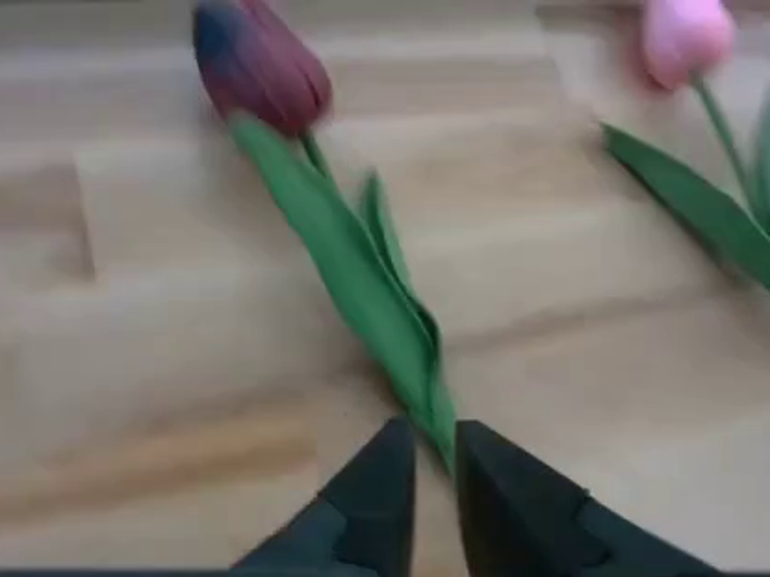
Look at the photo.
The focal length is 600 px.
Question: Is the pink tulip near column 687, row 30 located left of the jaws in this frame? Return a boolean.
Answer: false

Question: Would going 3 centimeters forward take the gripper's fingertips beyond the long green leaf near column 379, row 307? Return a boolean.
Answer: false

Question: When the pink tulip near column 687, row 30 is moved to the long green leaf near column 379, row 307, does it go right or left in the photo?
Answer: left

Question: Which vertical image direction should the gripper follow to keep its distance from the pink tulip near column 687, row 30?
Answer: down

